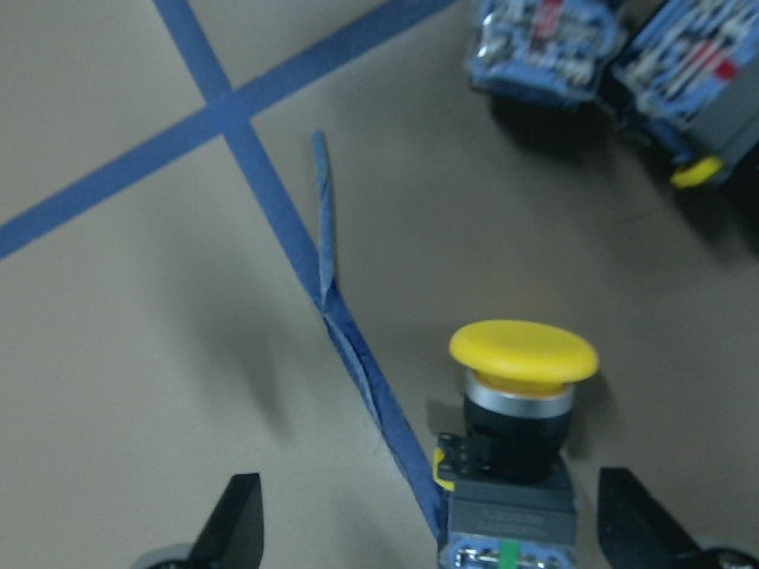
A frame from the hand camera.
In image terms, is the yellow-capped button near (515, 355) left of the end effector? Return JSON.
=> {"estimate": false}
